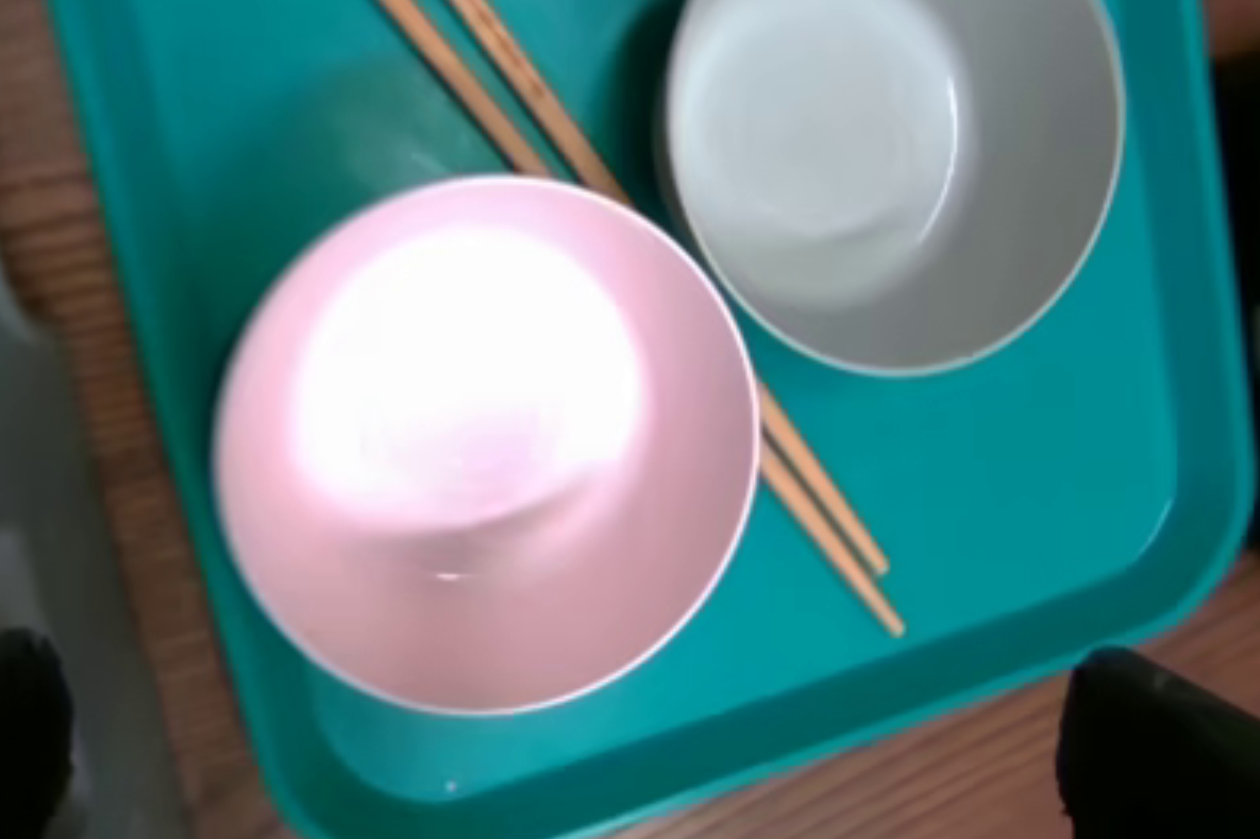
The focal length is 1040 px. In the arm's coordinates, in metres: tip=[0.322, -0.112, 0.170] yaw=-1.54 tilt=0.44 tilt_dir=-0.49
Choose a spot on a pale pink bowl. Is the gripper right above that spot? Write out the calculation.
Pale pink bowl: at (486, 448)
Where the gripper would land: (406, 403)
Gap right in the picture ≈ 0.021 m
Gap up in the picture ≈ -0.013 m
Picture right, in the arm's axes = (cos(yaw), sin(yaw)) = (cos(-1.54), sin(-1.54)) = (0.031, -1.000)
Picture up, in the arm's axes = (-sin(yaw), cos(yaw)) = (1.000, 0.031)
Move = gap right * picture right + gap up * picture up = 0.021 * (0.031, -1.000) + (-0.013) * (1.000, 0.031) = (-0.012, -0.021) m
New position = tip + move = (0.322, -0.112) + (-0.012, -0.021) = (0.310, -0.133) m
Distance to move = sqrt((-0.012)^2 + (-0.021)^2) = 0.024 m
Lined up (within 0.02 m)? 0.024 >= 0.02, so no
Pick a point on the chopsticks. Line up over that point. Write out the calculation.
Chopsticks: at (527, 78)
Where the gripper would land: (406, 403)
Gap right in the picture ≈ 0.031 m
Gap up in the picture ≈ 0.082 m
Picture right, in the arm's axes = (cos(yaw), sin(yaw)) = (cos(-1.54), sin(-1.54)) = (0.031, -1.000)
Picture up, in the arm's axes = (-sin(yaw), cos(yaw)) = (1.000, 0.031)
Move = gap right * picture right + gap up * picture up = 0.031 * (0.031, -1.000) + 0.082 * (1.000, 0.031) = (0.083, -0.028) m
New position = tip + move = (0.322, -0.112) + (0.083, -0.028) = (0.405, -0.140) m
Distance to move = sqrt(0.083^2 + (-0.028)^2) = 0.088 m
Already lined up (within 0.02 m)? 0.088 >= 0.02, so no
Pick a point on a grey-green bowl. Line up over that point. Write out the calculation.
Grey-green bowl: at (901, 110)
Where the gripper would land: (406, 403)
Gap right in the picture ≈ 0.134 m
Gap up in the picture ≈ 0.078 m
Picture right, in the arm's axes = (cos(yaw), sin(yaw)) = (cos(-1.54), sin(-1.54)) = (0.031, -1.000)
Picture up, in the arm's axes = (-sin(yaw), cos(yaw)) = (1.000, 0.031)
Move = gap right * picture right + gap up * picture up = 0.134 * (0.031, -1.000) + 0.078 * (1.000, 0.031) = (0.082, -0.132) m
New position = tip + move = (0.322, -0.112) + (0.082, -0.132) = (0.404, -0.244) m
Distance to move = sqrt(0.082^2 + (-0.132)^2) = 0.155 m
Already lined up (within 0.02 m)? 0.155 >= 0.02, so no
